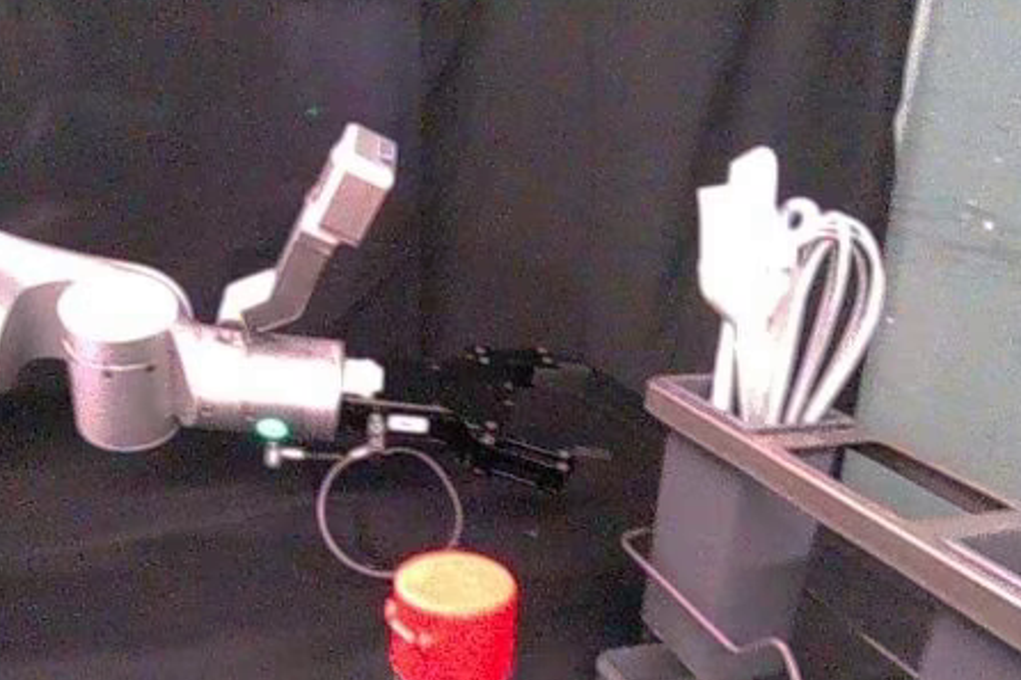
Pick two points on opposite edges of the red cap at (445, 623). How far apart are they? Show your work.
True span: about 3.0 cm
Endpoints: (388, 623), (516, 623)
Apparent span = 516 - 388 = 128 px
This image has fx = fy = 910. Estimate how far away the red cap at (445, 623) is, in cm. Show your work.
Distance = focal length * true span / apparent span = 910 * 3.0 / 128 = 21.3 cm
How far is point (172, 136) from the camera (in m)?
0.815
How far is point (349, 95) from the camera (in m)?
0.834
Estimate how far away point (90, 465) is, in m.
0.665
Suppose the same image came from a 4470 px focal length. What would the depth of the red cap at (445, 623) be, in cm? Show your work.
Distance = focal length * true span / apparent span = 4470 * 3.0 / 128 = 104.8 cm
